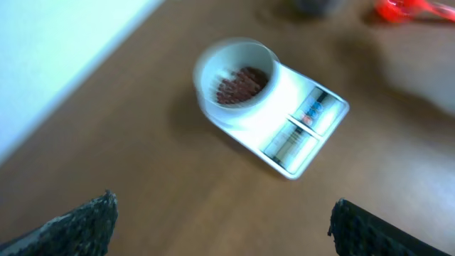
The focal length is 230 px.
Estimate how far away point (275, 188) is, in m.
0.344
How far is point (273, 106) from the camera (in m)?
0.362
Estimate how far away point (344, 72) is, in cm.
39.8
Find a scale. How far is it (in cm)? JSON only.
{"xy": [285, 129], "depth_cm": 35.6}
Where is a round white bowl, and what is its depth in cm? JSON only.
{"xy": [236, 53], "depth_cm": 37.7}
